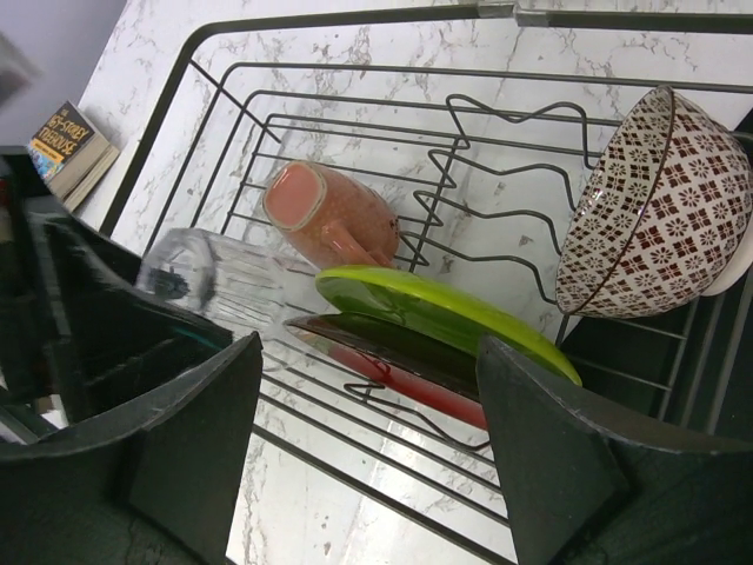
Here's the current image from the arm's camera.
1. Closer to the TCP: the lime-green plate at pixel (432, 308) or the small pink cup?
the lime-green plate
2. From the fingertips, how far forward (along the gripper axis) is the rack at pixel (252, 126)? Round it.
35 cm
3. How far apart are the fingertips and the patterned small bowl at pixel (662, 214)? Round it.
13 cm
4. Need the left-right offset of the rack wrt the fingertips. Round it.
left by 12 cm
